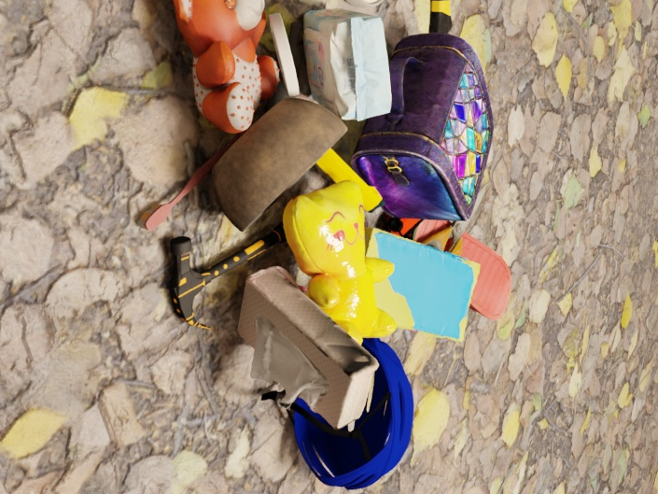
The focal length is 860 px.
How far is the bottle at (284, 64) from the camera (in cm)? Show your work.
Edge pixels: (278, 12), (280, 101)
True size parallel to the image plane ≈ 10.5 cm
Size in the image = √((280 − 278)² + (101 − 12)²) = 89 px
Distance from the camera = focal length × true size / size in the image = 860 × 10.5 / 89 = 101.5 cm
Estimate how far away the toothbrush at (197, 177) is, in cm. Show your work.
Edge pixels: (141, 226), (239, 137)
True size parallel to the image plane ≈ 14.3 cm
Size in the image = √((239 − 141)² + (226 − 137)²) = 132 px
Distance from the camera = focal length × true size / size in the image = 860 × 14.3 / 132 = 93.2 cm
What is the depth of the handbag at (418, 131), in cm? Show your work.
Edge pixels: (421, 33), (423, 220)
True size parallel to the image plane ≈ 24.5 cm
Size in the image = √((423 − 421)² + (220 − 33)²) = 187 px
Distance from the camera = focal length × true size / size in the image = 860 × 24.5 / 187 = 112.7 cm
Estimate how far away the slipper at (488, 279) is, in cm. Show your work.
Edge pixels: (419, 220), (501, 317)
True size parallel to the image plane ≈ 19.8 cm
Size in the image = √((501 − 419)² + (317 − 220)²) = 127 px
Distance from the camera = focal length × true size / size in the image = 860 × 19.8 / 127 = 134.1 cm
